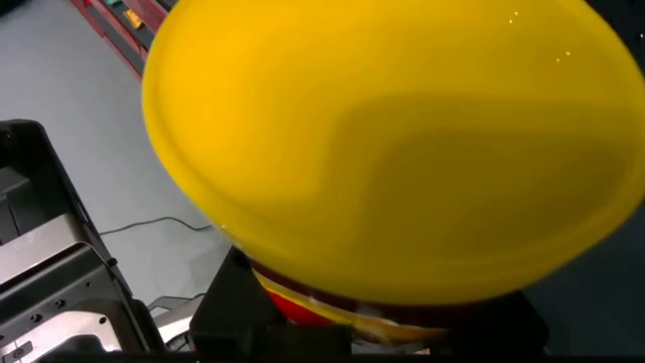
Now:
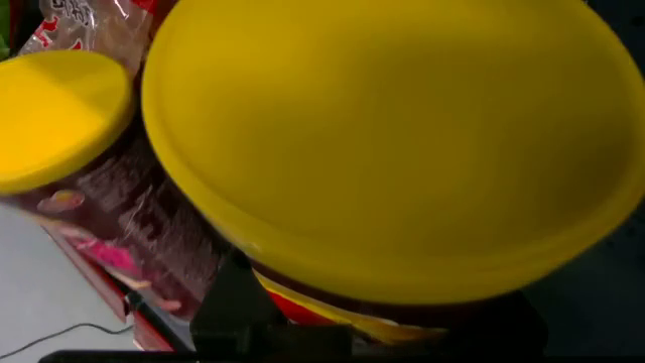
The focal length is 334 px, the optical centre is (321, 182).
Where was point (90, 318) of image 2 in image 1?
[178, 211]
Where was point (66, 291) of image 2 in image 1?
[159, 186]
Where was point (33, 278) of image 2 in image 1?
[133, 171]
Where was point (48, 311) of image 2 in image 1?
[145, 199]
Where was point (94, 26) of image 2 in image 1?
out of view
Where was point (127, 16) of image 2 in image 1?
out of view
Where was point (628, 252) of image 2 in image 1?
out of view
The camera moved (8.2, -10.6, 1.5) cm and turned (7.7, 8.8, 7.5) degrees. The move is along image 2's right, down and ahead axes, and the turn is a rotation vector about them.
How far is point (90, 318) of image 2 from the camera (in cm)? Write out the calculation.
Same point in image 1: (178, 211)
Lens distortion: small
With the camera's turn undone = (178, 211) rotated by (-7.7, -8.8, -7.5) degrees = (117, 286)
Disparity in y = 286 - 318 = -32 px
Pixels from centre = 286 - 182 = 104 px
Depth = (focal length * move down - pixels from centre * move ahead) / disparity = (334 * (-10.6) - 104 * 1.5) / (-32) = (-3540.4 - 156) / (-32) = -3696.4 / (-32) = 115.5 cm
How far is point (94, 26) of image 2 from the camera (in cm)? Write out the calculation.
Same point in image 1: out of view, so can't triangulate
Depth: about 33.0 cm
